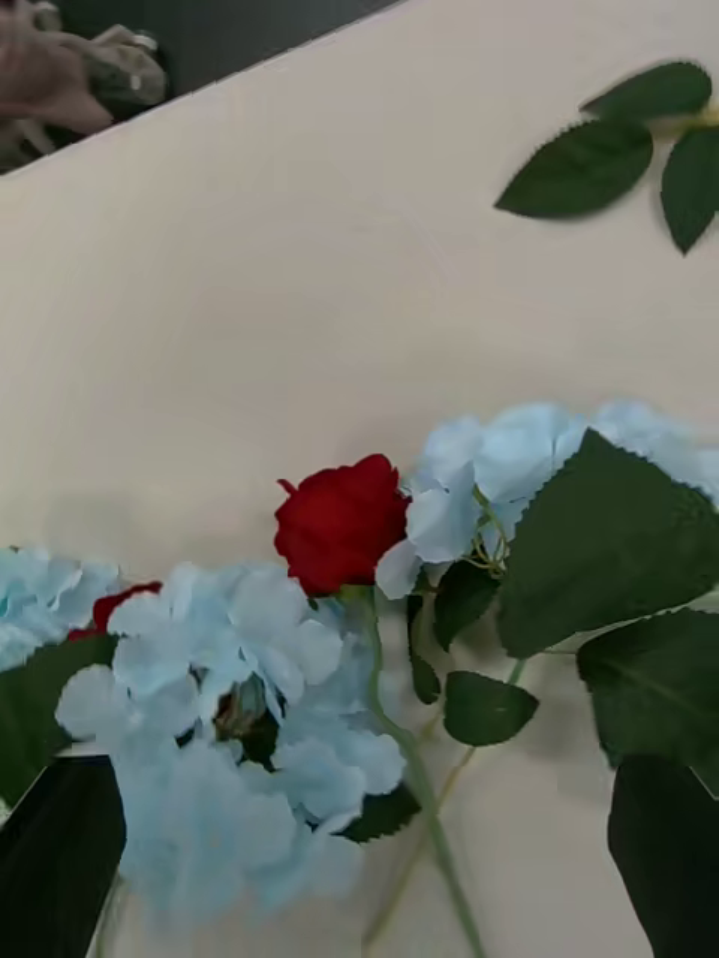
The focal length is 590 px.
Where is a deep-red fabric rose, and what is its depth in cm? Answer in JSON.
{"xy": [342, 521], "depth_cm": 27.6}
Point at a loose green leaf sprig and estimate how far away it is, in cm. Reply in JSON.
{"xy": [614, 148], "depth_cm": 28.9}
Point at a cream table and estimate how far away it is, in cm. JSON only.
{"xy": [270, 300], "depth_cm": 37.5}
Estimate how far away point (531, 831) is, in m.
0.290
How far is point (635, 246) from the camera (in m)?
0.289
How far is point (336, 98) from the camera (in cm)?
36.6
